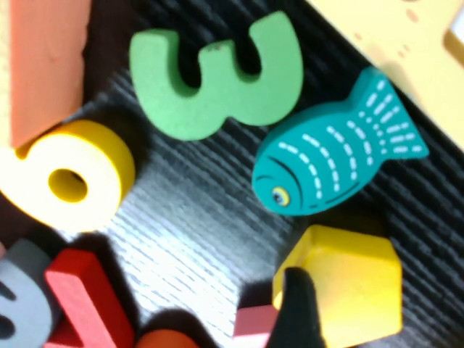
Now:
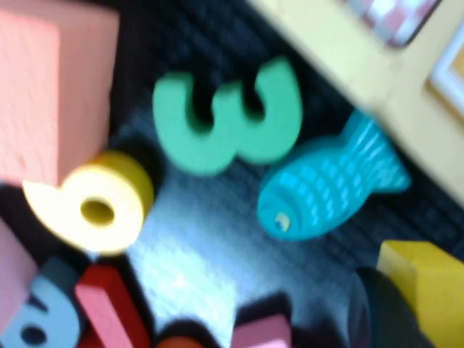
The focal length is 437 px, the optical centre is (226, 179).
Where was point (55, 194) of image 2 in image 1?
[18, 164]
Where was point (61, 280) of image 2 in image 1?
[31, 265]
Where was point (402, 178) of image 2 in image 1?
[418, 146]
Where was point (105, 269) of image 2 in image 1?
[80, 252]
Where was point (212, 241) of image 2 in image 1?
[201, 223]
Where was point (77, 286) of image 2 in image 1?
[48, 271]
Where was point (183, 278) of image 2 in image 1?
[168, 263]
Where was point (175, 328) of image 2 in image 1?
[161, 320]
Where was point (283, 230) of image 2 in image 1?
[283, 205]
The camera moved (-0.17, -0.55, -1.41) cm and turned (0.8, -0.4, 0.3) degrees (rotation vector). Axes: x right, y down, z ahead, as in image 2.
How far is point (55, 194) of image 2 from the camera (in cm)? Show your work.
Same point in image 1: (18, 164)
Lens distortion: small
Without the rotation = (18, 164) rotated by (-0.8, 0.4, -0.3) degrees = (22, 171)
Disparity in x = 22 - 55 = -33 px
Pixels from centre = 22 - 226 = -204 px
Depth = (focal length × move right - pixels from centre × move ahead) / disparity = (437 × (-0.17) - (-204) × (-1.41)) / (-33) = (-74.29 - 287.64) / (-33) = -361.93 / (-33) = 11.0 cm
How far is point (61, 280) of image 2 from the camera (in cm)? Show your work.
Same point in image 1: (31, 265)
Lens distortion: small
Without the rotation = (31, 265) rotated by (-0.8, 0.4, -0.3) degrees = (35, 272)
Disparity in x = 35 - 61 = -26 px
Pixels from centre = 35 - 226 = -191 px
Depth = (focal length × move right - pixels from centre × move ahead) / disparity = (437 × (-0.17) - (-191) × (-1.41)) / (-26) = (-74.29 - 269.31) / (-26) = -343.6 / (-26) = 13.2 cm
